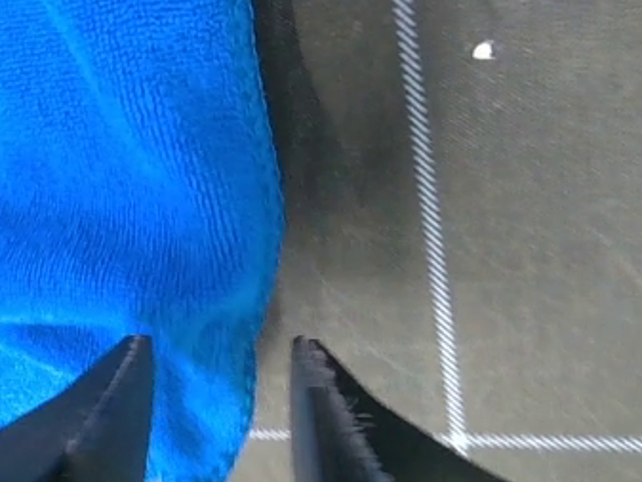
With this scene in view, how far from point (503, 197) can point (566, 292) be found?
0.02m

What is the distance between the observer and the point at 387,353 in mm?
173

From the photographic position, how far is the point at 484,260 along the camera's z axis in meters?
0.16

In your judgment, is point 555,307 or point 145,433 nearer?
point 145,433

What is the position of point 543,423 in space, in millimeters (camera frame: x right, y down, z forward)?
(49, 41, 172)

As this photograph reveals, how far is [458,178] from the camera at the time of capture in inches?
5.98

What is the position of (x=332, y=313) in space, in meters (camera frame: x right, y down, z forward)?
(0.002, 0.017, 0.172)

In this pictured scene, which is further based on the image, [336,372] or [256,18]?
[256,18]

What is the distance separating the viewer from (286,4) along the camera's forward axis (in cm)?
14.4

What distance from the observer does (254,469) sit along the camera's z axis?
0.20m

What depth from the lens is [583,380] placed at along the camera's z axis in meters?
0.17

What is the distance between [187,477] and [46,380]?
0.05 meters

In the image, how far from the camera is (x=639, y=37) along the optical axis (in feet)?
0.44

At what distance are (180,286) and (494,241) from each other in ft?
0.21

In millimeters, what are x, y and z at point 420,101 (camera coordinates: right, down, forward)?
(19, -27, 147)

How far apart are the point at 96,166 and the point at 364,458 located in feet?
0.31

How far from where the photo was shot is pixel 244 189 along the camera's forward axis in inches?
5.70

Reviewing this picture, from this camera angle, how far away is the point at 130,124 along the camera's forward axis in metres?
0.14

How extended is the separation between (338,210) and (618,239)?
2.15 inches

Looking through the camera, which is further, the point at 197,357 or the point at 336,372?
the point at 197,357
